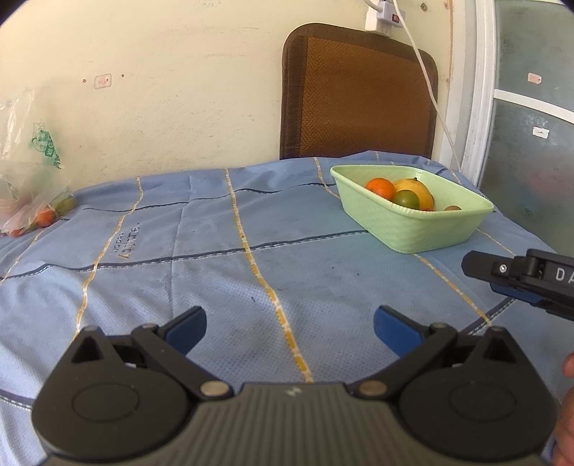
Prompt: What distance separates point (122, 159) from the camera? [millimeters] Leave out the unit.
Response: 383

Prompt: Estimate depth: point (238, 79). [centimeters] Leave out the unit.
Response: 38.1

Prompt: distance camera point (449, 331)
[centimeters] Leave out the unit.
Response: 8.2

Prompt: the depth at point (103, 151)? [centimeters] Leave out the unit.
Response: 36.1

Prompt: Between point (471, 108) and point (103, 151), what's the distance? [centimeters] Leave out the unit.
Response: 79.7

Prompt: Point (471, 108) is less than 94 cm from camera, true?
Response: Yep

